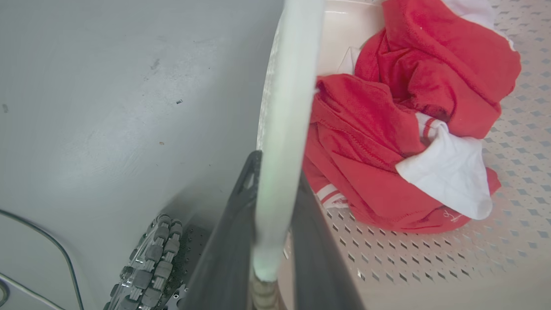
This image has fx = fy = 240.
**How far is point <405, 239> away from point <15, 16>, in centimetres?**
My estimate is 60.6cm.

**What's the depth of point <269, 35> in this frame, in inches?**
14.5in.

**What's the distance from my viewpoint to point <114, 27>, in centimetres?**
Looks like 31.5cm.

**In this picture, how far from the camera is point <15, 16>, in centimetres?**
Depth: 32.7cm.

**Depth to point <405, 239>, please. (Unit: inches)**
It's about 9.9in away.

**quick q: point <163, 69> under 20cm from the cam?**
no

